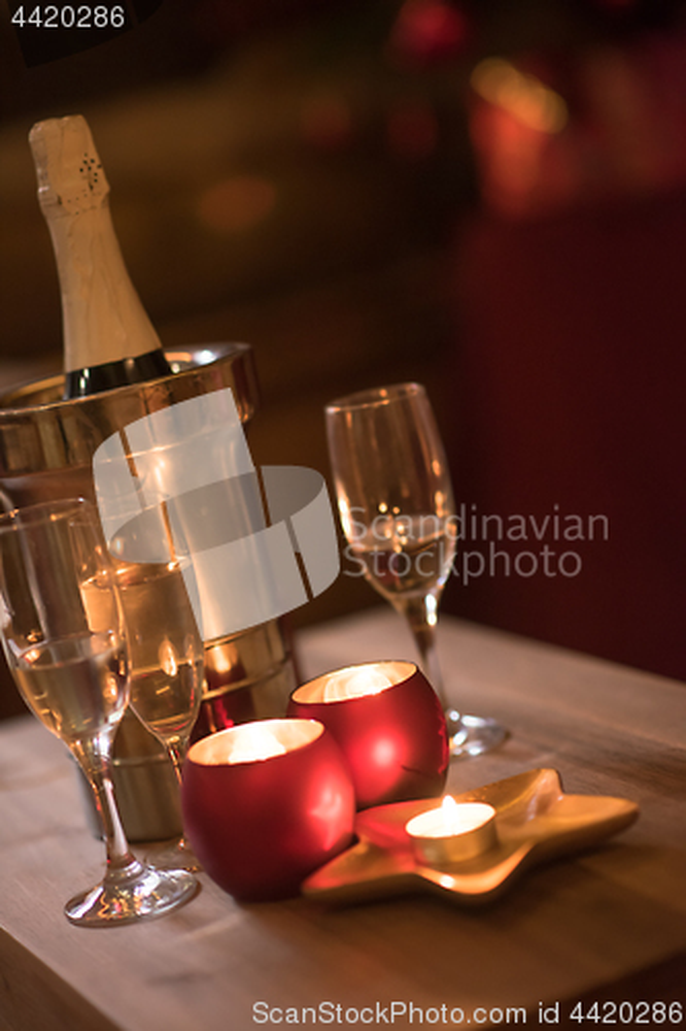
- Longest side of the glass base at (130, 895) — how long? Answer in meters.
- I'd guess 0.067 meters.
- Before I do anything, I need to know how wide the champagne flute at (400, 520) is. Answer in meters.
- 0.063 meters wide.
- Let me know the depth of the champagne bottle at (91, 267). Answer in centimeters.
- It's 91.6 centimeters away.
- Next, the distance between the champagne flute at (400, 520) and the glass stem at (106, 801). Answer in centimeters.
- approx 23.3 centimeters
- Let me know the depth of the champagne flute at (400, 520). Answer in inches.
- Close to 37.1 inches.
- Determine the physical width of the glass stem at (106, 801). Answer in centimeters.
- 1.0 centimeters wide.
